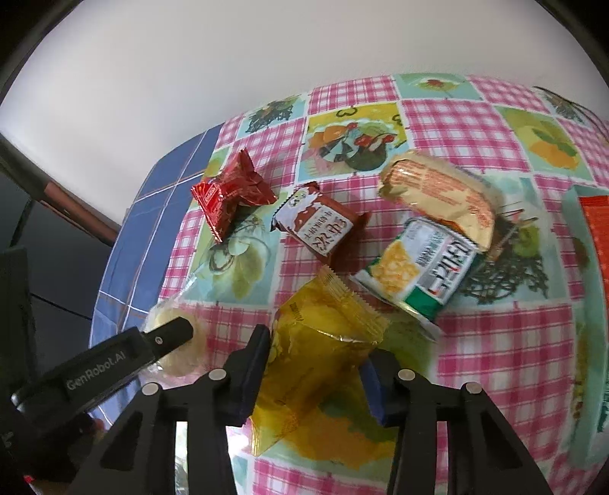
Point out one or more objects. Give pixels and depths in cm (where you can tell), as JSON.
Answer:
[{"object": "orange-red packet", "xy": [597, 229]}, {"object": "tan packet", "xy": [437, 194], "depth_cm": 13.0}, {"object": "green-and-white packet", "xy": [419, 267], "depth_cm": 12.6}, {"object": "yellow snack packet", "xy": [323, 353], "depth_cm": 10.0}, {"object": "brown-and-white packet", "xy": [315, 225], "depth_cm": 16.7}, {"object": "red packet", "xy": [228, 194], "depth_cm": 19.9}]

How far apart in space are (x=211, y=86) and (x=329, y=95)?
23.3 cm

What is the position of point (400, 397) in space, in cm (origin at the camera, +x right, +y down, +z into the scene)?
(3.2, 4.5, 6.8)

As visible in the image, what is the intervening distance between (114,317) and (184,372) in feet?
0.852

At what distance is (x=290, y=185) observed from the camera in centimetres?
22.3

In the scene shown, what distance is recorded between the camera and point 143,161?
1.657 ft

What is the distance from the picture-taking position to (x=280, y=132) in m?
0.270

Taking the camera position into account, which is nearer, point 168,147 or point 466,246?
point 466,246

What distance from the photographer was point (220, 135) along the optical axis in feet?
1.095

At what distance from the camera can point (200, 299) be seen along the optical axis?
21.5 cm

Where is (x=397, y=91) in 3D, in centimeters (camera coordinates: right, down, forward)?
(11.3, -22.7, 22.1)

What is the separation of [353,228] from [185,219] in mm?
237

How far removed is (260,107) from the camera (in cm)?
31.9

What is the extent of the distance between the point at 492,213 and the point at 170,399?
187 millimetres

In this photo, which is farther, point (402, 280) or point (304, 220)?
point (304, 220)

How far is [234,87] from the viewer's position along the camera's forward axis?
307mm

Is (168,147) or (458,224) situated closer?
(458,224)

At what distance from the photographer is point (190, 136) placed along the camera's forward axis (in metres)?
0.416
